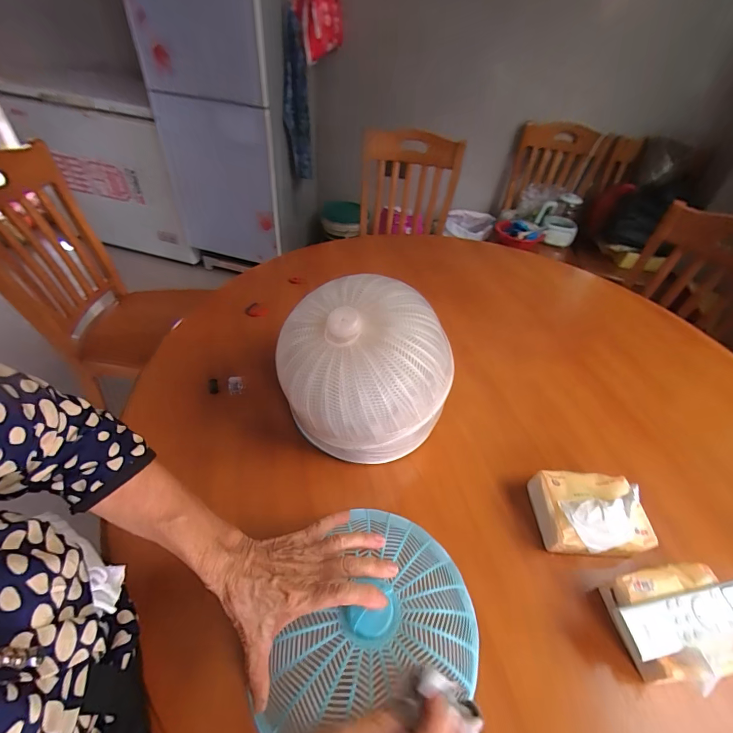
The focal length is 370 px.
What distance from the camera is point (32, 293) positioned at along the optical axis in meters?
0.992

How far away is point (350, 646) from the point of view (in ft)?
1.045

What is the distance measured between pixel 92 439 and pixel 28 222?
1.090m

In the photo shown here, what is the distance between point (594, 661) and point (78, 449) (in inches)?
22.33

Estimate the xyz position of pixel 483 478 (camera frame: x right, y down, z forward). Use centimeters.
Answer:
(17.4, 16.7, 54.9)

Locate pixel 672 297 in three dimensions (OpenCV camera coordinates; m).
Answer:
(0.942, -0.213, 1.134)

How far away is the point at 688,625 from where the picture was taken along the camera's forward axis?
1.276ft

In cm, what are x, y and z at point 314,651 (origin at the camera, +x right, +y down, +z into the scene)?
(-4.4, 24.3, 31.4)

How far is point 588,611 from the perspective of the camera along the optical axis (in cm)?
44.7

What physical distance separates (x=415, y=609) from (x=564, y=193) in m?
2.178

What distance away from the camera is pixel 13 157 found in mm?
977

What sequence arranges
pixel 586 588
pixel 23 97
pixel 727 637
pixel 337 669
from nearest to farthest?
pixel 337 669 < pixel 727 637 < pixel 586 588 < pixel 23 97

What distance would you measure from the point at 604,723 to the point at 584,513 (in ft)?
0.661

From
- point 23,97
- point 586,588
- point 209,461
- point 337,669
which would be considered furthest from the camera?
point 23,97

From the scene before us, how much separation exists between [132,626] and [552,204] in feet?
7.328

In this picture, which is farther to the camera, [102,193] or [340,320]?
[102,193]

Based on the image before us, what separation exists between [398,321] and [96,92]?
7.405ft

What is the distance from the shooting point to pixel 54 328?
103.3cm

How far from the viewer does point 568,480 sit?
1.678 feet

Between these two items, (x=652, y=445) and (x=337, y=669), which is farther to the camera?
(x=652, y=445)

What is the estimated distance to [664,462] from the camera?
25.10 inches

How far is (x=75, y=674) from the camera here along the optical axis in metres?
0.247
